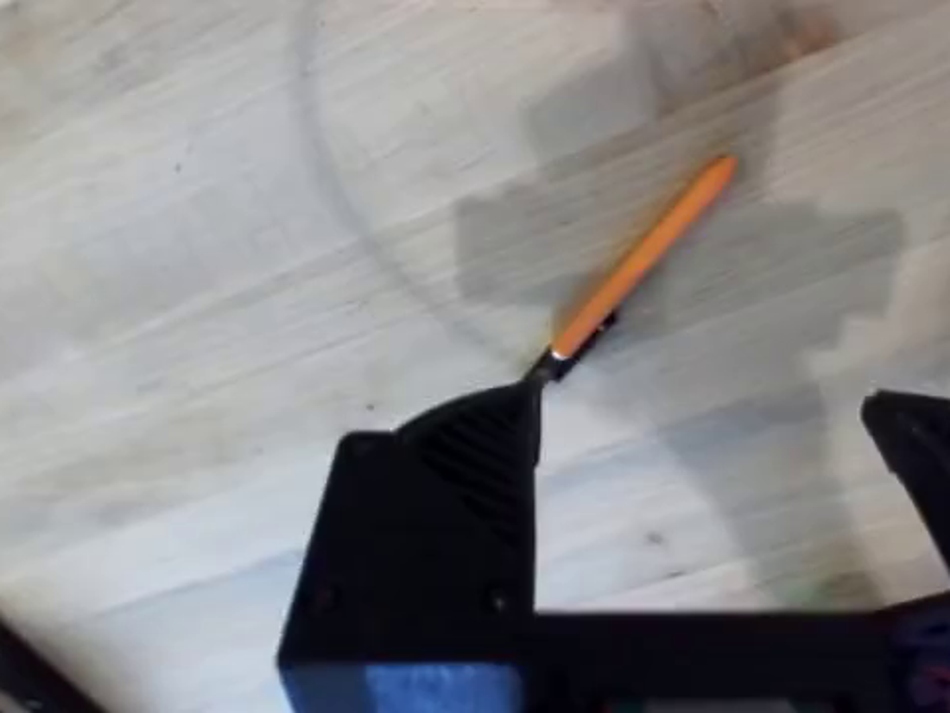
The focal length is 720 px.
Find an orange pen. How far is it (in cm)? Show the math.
Position in the image: (590, 319)
Endpoints: (547, 369), (730, 156)
Size in pixels = √((730 - 547)² + (369 - 156)²) = 281 px
Physical size ≈ 11.7 cm
Distance from the camera = focal length · physical size / size in pixels = 720 · 11.7 / 281 = 30.0 cm
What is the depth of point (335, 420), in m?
0.349
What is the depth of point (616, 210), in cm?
30.2
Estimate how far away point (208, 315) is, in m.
0.332
